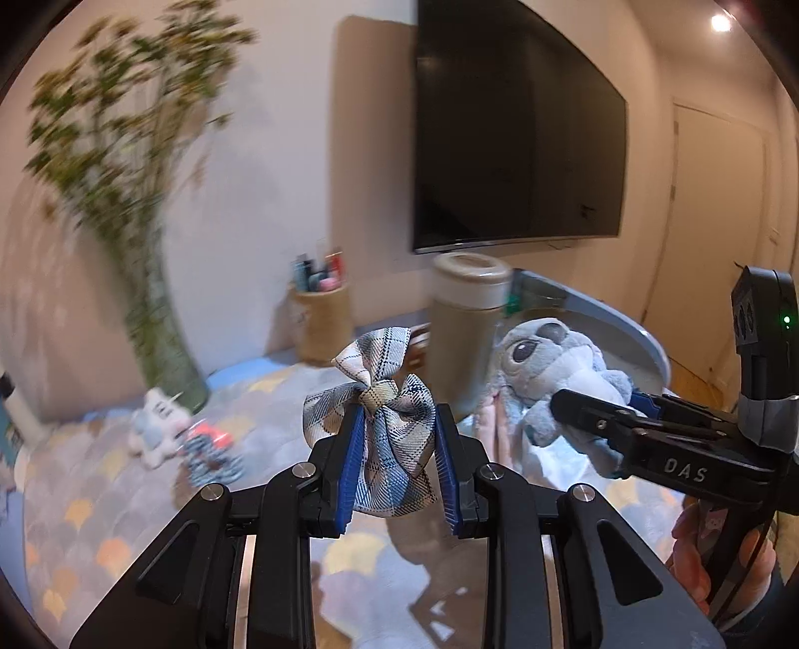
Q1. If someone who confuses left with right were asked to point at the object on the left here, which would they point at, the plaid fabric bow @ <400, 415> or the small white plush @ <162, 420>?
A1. the plaid fabric bow

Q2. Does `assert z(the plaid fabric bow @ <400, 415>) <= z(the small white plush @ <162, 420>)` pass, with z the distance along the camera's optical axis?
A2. yes

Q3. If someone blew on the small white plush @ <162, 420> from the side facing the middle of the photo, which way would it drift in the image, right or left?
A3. left

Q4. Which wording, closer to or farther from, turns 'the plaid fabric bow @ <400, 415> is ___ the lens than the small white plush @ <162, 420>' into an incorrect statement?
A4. farther from

